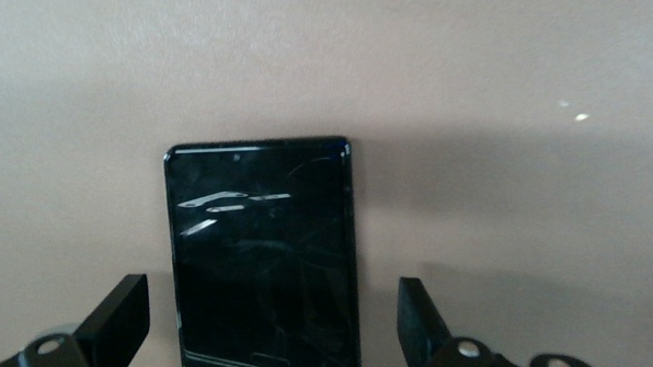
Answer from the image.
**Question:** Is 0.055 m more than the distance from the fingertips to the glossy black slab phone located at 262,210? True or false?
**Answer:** True.

